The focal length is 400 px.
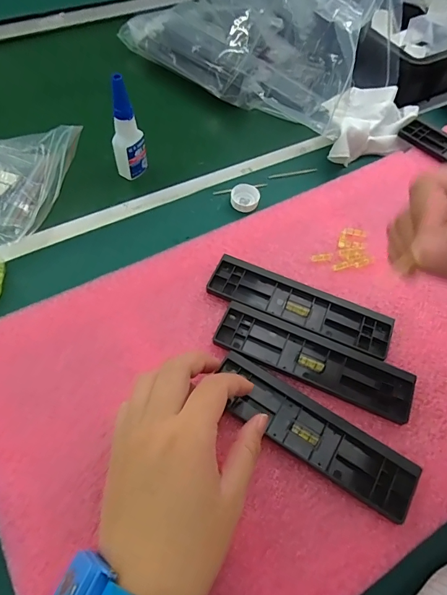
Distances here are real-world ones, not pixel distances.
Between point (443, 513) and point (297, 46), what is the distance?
58.7cm

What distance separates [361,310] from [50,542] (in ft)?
0.94

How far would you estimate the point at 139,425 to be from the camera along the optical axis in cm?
23.2

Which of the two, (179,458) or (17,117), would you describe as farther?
(17,117)

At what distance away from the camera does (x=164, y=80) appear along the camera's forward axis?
1.910 ft

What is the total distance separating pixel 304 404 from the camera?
11.77 inches

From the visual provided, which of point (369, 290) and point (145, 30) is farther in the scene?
point (145, 30)

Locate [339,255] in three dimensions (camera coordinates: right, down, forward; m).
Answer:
(0.111, -0.040, 0.382)

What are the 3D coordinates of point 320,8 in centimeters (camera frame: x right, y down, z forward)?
(11.0, -32.8, 45.1)

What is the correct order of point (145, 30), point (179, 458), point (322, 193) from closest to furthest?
1. point (179, 458)
2. point (322, 193)
3. point (145, 30)

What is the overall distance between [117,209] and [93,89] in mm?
273

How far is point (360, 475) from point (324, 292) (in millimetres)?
150

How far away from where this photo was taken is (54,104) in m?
0.57

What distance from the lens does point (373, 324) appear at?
1.115 ft

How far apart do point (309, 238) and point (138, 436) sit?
254mm

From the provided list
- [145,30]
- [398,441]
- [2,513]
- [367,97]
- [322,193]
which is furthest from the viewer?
[145,30]

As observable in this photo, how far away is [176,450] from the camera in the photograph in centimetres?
21.3

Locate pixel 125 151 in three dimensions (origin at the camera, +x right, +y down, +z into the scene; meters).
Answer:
(-0.104, -0.157, 0.426)

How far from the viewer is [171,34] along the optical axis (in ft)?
1.81

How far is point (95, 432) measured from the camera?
290mm

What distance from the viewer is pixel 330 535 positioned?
0.26 metres

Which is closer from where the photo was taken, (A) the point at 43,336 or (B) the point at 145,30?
(A) the point at 43,336

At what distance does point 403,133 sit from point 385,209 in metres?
0.13
